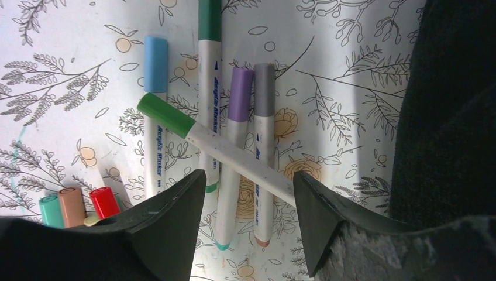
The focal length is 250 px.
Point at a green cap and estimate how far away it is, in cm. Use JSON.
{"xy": [214, 26], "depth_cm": 13.7}
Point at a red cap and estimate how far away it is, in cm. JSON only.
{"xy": [102, 196], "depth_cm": 14.9}
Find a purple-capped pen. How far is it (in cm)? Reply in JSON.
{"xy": [238, 110], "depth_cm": 14.9}
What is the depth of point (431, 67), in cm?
10.6
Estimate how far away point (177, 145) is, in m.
0.163
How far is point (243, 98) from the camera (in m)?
0.148
